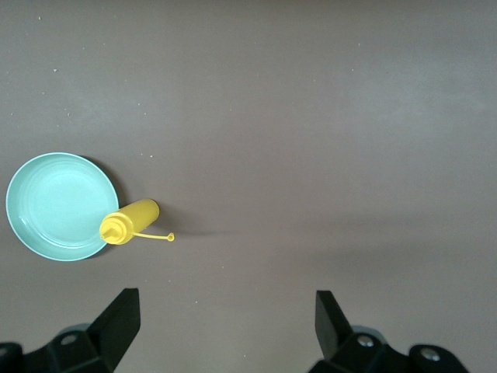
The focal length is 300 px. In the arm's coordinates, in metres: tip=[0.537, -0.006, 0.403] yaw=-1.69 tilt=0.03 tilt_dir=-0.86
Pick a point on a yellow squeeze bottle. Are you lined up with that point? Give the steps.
Yellow squeeze bottle: pixel (123, 224)
Going straight down, the gripper lands at: (238, 199)
Offset right in the image ≈ -0.158 m
Offset up in the image ≈ -0.013 m
Image right, in the arm's axes = (cos(yaw), sin(yaw)) = (cos(-1.69), sin(-1.69)) = (-0.119, -0.993)
Image up, in the arm's axes = (-sin(yaw), cos(yaw)) = (0.993, -0.119)
Move = offset right × image right + offset up × image up = -0.158 × (-0.119, -0.993) + (-0.013) × (0.993, -0.119) = (0.006, 0.158) m
Target = tip + move = (0.537, -0.006) + (0.006, 0.158) = (0.543, 0.152) m
Length of the move = √(0.006² + 0.158²) = 0.158 m
Lined up (within 0.02 m)? 0.158 ≥ 0.02, so no
